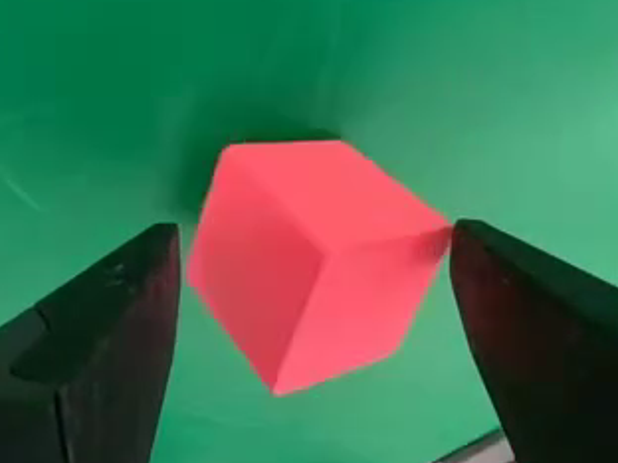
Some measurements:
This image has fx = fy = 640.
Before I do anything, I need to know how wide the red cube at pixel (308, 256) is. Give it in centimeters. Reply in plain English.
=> The true width of the red cube at pixel (308, 256) is 4 cm.
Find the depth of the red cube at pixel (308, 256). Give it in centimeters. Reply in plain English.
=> The distance from the camera to the red cube at pixel (308, 256) is 9 cm.
